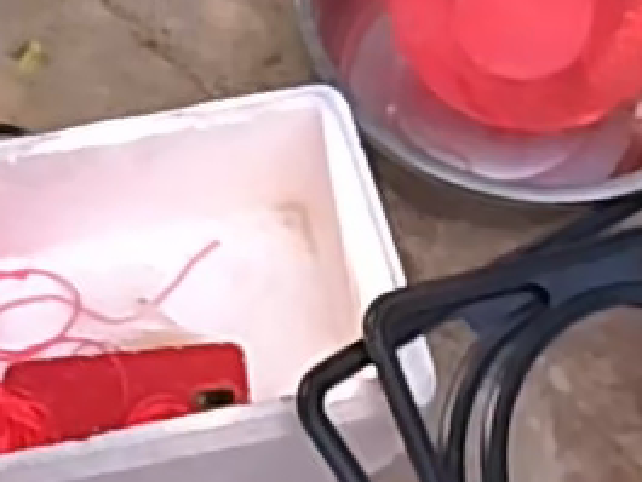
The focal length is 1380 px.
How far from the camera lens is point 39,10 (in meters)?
1.06

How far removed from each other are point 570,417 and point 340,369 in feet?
0.81

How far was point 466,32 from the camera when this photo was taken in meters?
1.09

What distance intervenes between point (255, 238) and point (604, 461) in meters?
0.28

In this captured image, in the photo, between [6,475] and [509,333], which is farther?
[509,333]

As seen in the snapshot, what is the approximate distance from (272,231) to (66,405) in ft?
0.63

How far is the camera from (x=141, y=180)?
0.88 m

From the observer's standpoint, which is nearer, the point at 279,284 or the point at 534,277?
the point at 534,277

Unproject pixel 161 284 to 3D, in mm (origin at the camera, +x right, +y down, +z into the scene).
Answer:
(-110, 30, 952)

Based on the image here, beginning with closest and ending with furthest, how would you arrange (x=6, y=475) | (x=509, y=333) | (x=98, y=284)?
(x=6, y=475) < (x=509, y=333) < (x=98, y=284)

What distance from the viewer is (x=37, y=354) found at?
36.37 inches

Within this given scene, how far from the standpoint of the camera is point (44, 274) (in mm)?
945

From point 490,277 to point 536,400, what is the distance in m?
0.15

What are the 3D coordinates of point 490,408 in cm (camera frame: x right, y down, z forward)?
(9.7, 9.6, 80.7)

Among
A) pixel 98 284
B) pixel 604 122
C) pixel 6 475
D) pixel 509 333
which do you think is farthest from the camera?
pixel 604 122

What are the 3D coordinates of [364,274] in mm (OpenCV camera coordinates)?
(26, 21, 845)

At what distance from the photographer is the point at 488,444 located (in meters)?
0.80

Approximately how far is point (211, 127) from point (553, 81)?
31.6 centimetres

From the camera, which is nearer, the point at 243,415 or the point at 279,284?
the point at 243,415

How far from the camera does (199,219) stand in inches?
38.07

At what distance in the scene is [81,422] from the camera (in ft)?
2.90

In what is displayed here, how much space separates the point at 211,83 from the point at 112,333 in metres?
0.22

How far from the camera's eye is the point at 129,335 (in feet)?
3.07
